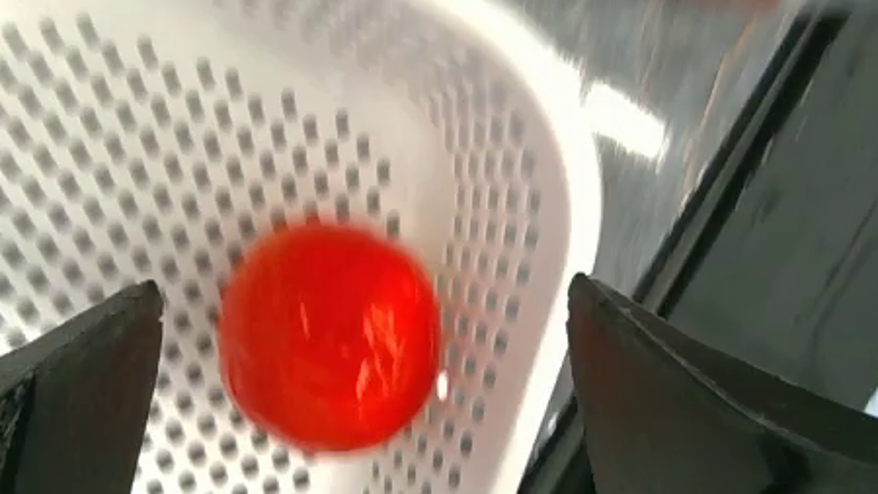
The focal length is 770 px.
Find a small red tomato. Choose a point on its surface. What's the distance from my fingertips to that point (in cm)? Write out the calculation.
Where the fingertips would meet: at (363, 299), depth ~ 14.9 cm
Small red tomato: at (328, 336), depth ~ 23.0 cm
Ahead = object depth - fingertip depth = 23.0 - 14.9 = 8.1 cm
Right of the fingertips ~ -1.1 cm
Down from the fingertips ~ 2.1 cm
Straight-line distance = sqrt(ahead**2 + right**2 + down**2) = sqrt(8.1**2 + (-1.1)**2 + 2.1**2) = 8.4 cm
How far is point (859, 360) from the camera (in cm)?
35.0
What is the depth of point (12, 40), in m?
0.258
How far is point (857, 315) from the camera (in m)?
0.347
